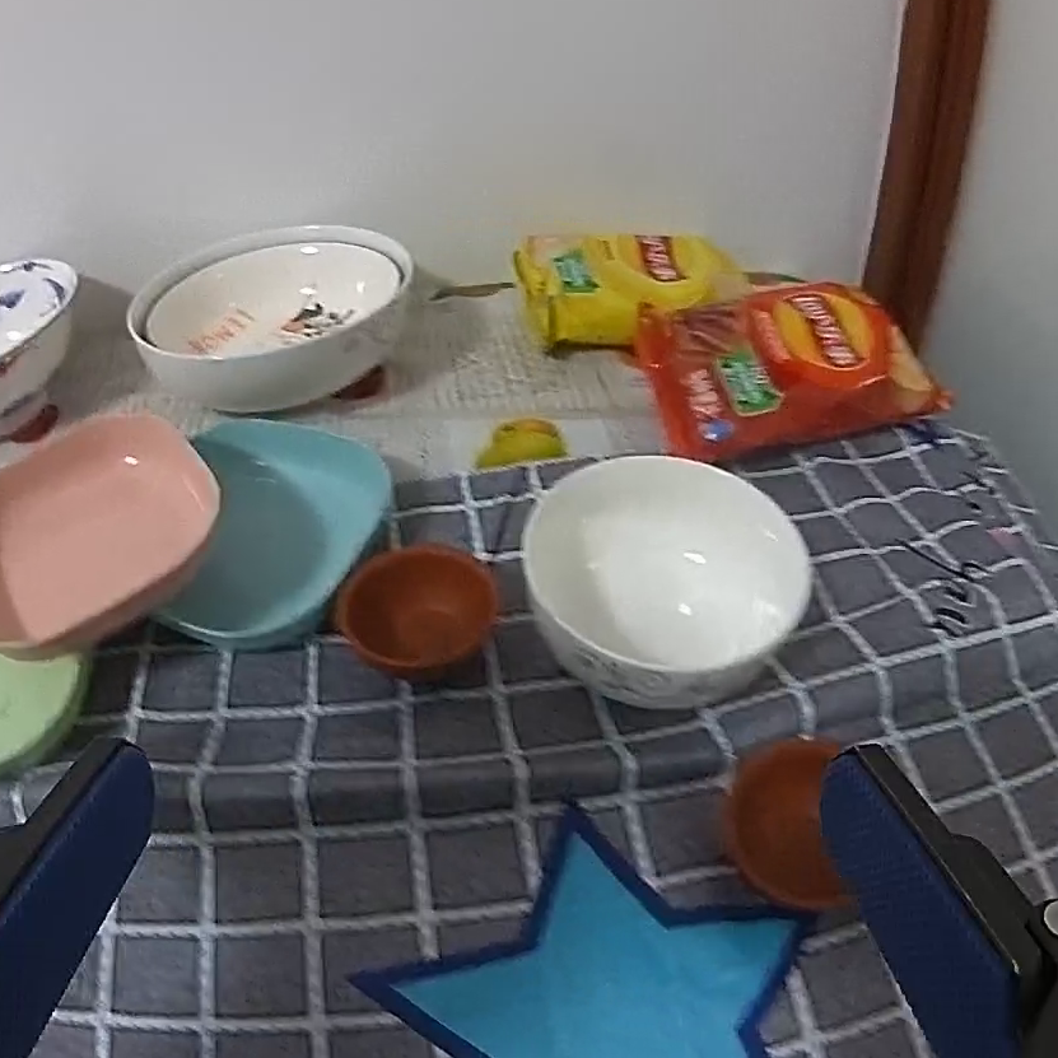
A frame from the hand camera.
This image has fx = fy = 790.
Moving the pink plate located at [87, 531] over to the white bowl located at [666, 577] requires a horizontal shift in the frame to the right.
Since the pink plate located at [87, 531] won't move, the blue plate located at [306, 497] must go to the left in the image to meet it.
